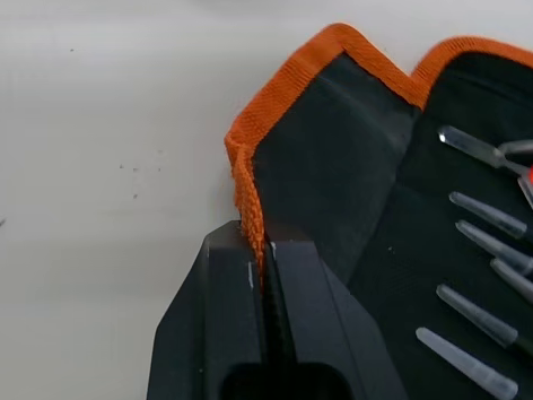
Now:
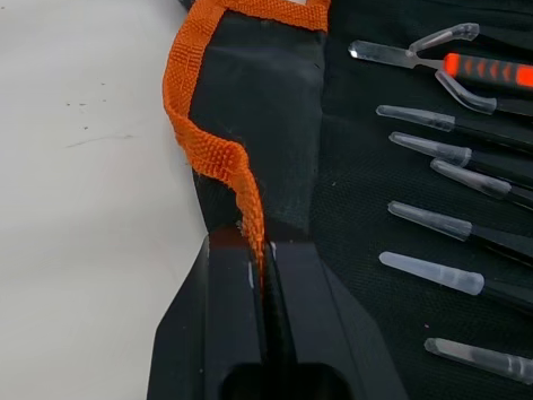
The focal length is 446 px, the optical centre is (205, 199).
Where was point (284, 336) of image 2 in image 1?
on the gripper
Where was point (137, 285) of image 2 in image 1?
hidden
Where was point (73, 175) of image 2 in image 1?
[115, 247]
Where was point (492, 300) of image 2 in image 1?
moved
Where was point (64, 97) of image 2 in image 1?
[119, 158]
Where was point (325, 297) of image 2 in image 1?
on the gripper
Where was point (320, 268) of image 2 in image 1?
on the gripper
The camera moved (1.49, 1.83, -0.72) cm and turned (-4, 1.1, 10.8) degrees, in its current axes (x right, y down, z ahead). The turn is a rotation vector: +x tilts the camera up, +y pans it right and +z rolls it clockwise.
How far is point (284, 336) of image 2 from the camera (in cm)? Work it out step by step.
In image 1: it moves with the camera, so can't triangulate
Depth ≈ 6.2 cm
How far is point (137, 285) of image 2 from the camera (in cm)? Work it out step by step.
In image 1: hidden, so can't triangulate
Depth ≈ 12.7 cm
